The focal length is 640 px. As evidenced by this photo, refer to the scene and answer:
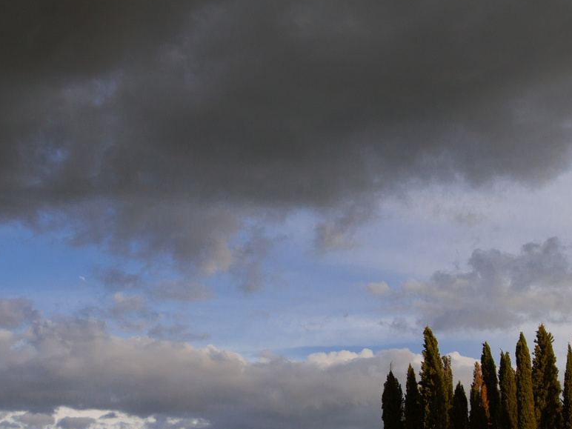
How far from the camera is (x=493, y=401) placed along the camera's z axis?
47825mm

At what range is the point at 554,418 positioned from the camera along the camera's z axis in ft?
153

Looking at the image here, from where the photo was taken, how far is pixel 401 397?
176ft

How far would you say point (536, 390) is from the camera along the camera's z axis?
48.9 metres

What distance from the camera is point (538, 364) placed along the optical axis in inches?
1958

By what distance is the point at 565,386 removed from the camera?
4669 centimetres

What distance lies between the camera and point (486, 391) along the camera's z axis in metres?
53.7

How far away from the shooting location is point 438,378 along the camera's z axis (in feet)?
159

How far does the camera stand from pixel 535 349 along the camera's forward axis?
1990 inches

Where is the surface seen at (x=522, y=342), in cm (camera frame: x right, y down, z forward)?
(1737, 962, 4902)
